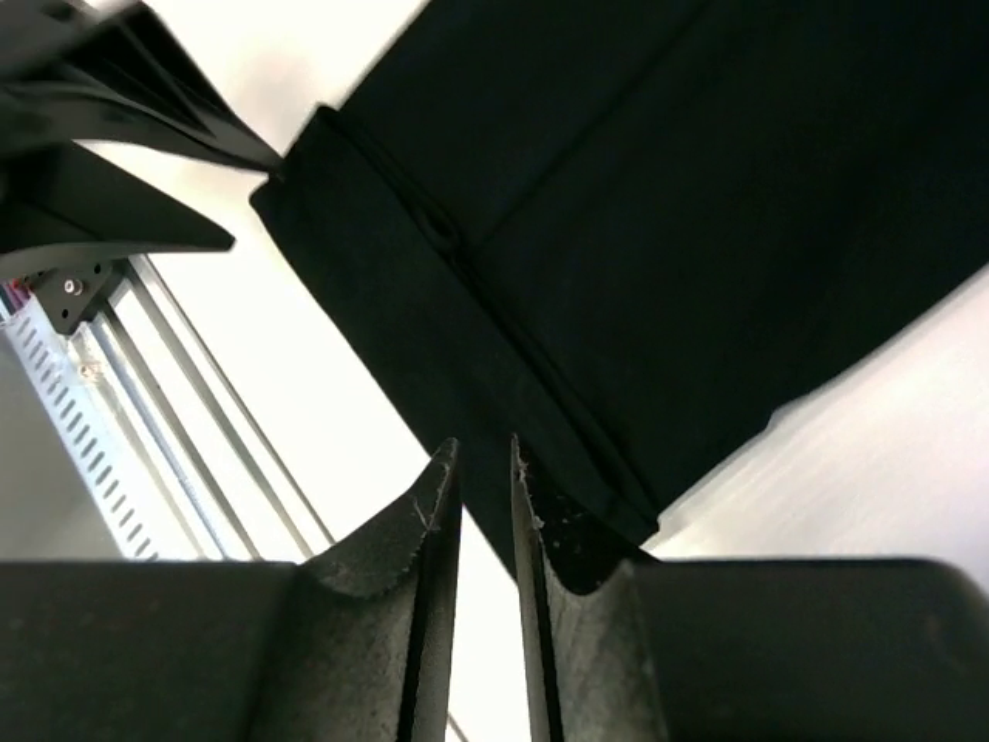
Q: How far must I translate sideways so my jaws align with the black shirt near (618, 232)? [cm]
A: right: 5.7
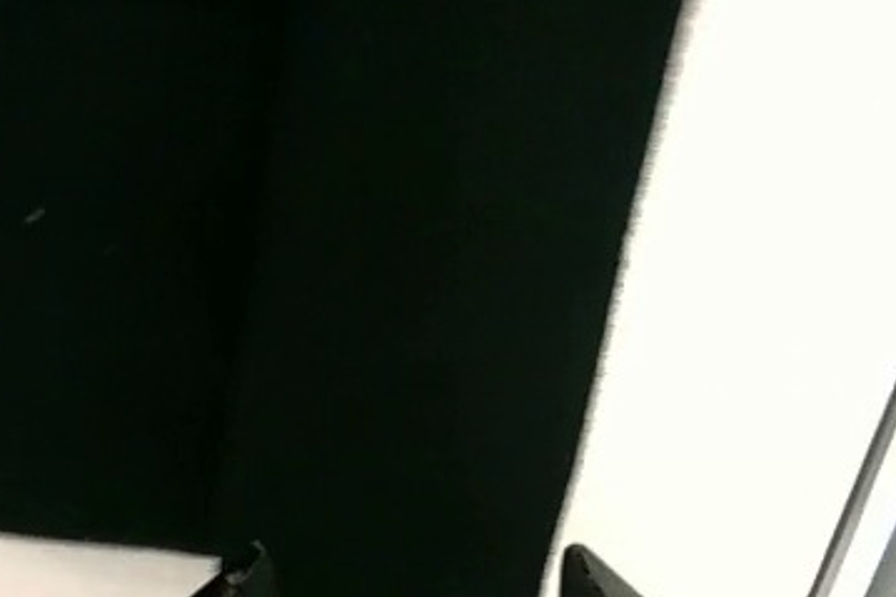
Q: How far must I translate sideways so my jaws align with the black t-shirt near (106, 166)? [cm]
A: left: 5.7
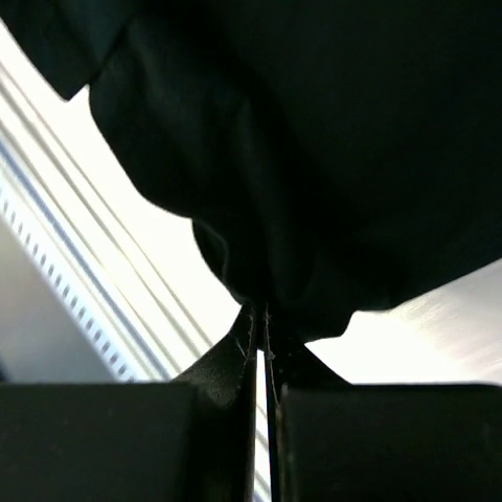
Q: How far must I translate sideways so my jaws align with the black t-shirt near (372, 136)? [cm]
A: right: 4.0
